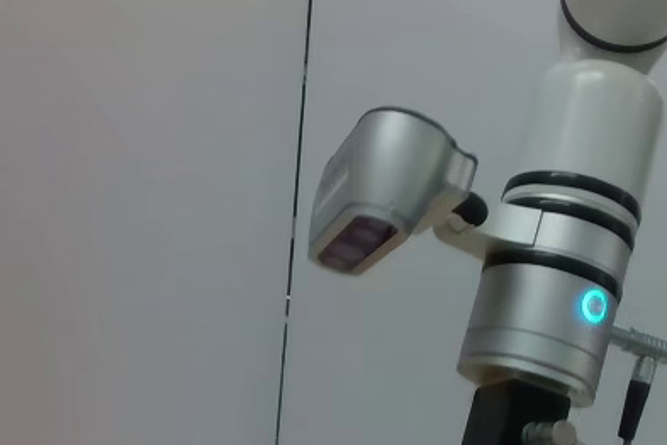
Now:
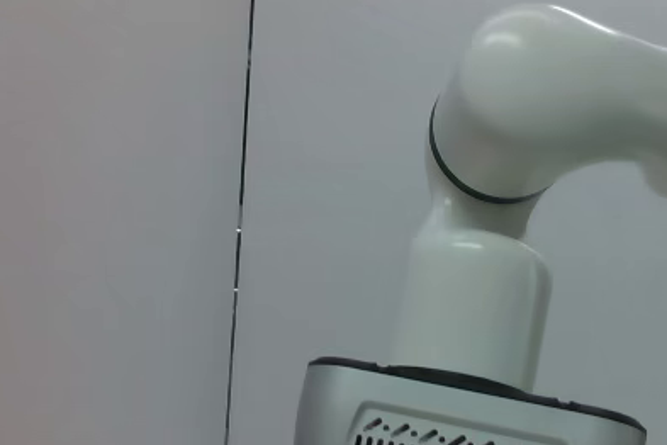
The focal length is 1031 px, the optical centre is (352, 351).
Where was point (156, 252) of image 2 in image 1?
[213, 262]
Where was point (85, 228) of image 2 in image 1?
[146, 239]
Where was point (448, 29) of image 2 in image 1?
[504, 45]
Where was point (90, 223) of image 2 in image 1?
[150, 234]
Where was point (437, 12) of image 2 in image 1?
[492, 28]
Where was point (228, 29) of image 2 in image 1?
[285, 44]
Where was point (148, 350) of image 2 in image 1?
[203, 359]
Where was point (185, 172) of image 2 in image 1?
[242, 184]
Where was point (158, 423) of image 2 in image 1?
[211, 431]
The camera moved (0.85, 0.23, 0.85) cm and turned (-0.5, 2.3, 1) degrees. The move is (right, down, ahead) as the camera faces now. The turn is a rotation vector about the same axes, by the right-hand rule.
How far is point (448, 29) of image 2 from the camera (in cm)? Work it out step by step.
In image 1: (504, 45)
Lens distortion: small
Without the rotation = (504, 45) rotated by (0.5, -2.3, -1) degrees = (457, 34)
Disparity in x = 457 - 448 = 9 px, too small to triangulate
Estimated depth ≈ 89.8 cm
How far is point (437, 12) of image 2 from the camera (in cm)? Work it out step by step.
In image 1: (492, 28)
Lens distortion: small
Without the rotation = (492, 28) rotated by (0.5, -2.3, -1) degrees = (445, 18)
Disparity in x = 445 - 437 = 8 px, too small to triangulate
Estimated depth ≈ 90.1 cm
